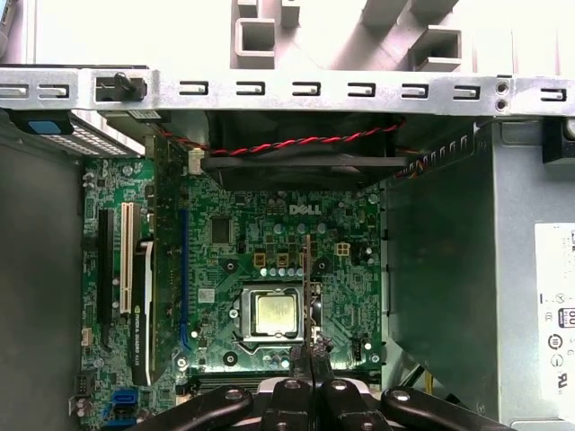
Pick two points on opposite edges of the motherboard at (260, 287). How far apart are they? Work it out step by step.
Real span ≈ 24.3 cm
Endpoints: (83, 287), (380, 287)
Span in the image = 380 - 83 = 297 px
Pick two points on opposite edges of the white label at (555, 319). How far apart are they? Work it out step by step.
Real span ≈ 7.8 cm
Endpoints: (555, 224), (555, 400)
Span in the image = 400 - 224 = 176 px
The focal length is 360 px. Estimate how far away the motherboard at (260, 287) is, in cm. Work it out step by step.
Distance = focal length * real span / span in the image = 360 * 24.3 / 297 = 29.5 cm
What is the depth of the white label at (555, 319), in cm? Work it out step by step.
Distance = focal length * real span / span in the image = 360 * 7.8 / 176 = 16.0 cm
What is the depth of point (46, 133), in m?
0.171
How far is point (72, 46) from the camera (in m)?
0.308
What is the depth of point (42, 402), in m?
0.241
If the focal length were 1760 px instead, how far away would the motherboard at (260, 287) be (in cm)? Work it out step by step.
Distance = focal length * real span / span in the image = 1760 * 24.3 / 297 = 144.0 cm
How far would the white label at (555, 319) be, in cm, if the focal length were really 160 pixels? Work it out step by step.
Distance = focal length * real span / span in the image = 160 * 7.8 / 176 = 7.1 cm
